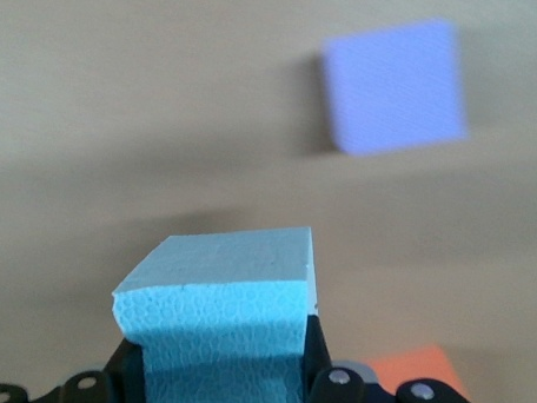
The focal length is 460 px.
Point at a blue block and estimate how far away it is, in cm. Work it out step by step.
Pixel: (391, 80)
Edge pixels: (328, 97), (460, 78)
Size in the image = √((460 − 328)² + (97 − 78)²) = 133 px
Real size ≈ 6.3 cm
Distance = focal length × real size / size in the image = 460 × 6.3 / 133 = 21.8 cm
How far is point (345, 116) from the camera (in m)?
0.224
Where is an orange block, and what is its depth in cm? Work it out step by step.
Pixel: (423, 363)
Edge pixels: (368, 366), (454, 371)
Size in the image = √((454 − 368)² + (371 − 366)²) = 86 px
Real size ≈ 5.9 cm
Distance = focal length × real size / size in the image = 460 × 5.9 / 86 = 31.6 cm
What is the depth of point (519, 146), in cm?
28.2
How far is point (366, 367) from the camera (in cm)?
31.6
